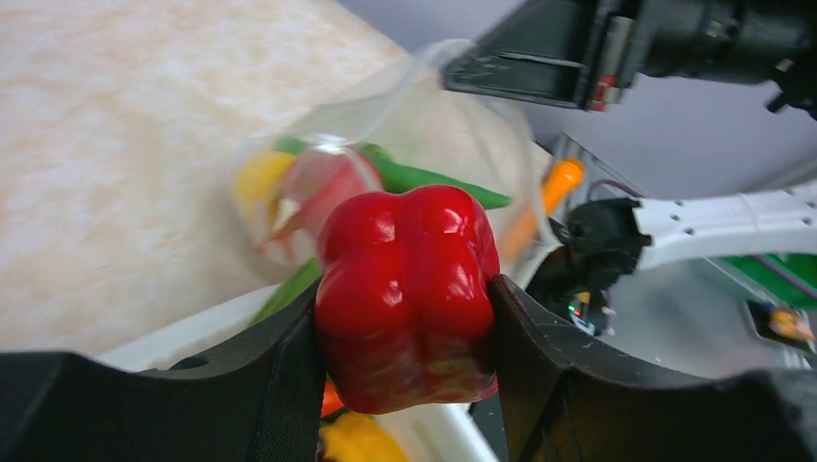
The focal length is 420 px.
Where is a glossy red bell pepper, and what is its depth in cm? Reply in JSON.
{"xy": [407, 249], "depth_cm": 10.9}
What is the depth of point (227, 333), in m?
0.236
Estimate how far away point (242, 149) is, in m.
0.465
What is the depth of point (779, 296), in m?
0.722
